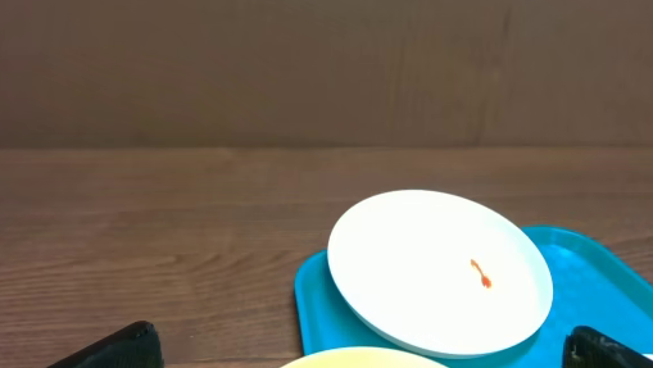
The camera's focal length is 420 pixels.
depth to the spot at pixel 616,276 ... 35.6 cm
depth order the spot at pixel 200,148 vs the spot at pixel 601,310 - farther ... the spot at pixel 200,148
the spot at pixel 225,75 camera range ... 57.0 cm
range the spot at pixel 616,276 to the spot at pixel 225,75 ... 50.7 cm
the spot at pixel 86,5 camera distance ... 52.6 cm
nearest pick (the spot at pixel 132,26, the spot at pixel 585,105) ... the spot at pixel 132,26
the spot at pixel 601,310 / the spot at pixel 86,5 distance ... 63.7 cm
